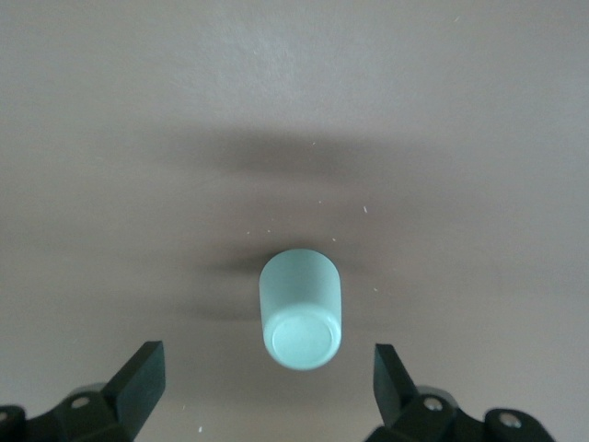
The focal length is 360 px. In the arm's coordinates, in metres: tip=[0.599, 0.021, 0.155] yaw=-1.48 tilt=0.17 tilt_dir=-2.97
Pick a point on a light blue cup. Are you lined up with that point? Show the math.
Light blue cup: at (299, 280)
Going straight down, the gripper lands at: (280, 238)
Error right in the picture ≈ 0.016 m
Error up in the picture ≈ -0.019 m
Picture right, in the arm's axes = (cos(yaw), sin(yaw)) = (cos(-1.48), sin(-1.48)) = (0.091, -0.996)
Picture up, in the arm's axes = (-sin(yaw), cos(yaw)) = (0.996, 0.091)
Move = error right · picture right + error up · picture up = 0.016 · (0.091, -0.996) + (-0.019) · (0.996, 0.091) = (-0.017, -0.018) m
New position = tip + move = (0.599, 0.021) + (-0.017, -0.018) = (0.582, 0.003) m
Length of the move = √((-0.017)² + (-0.018)²) = 0.025 m
Lined up (within 0.02 m)? 0.025 ≥ 0.02, so no
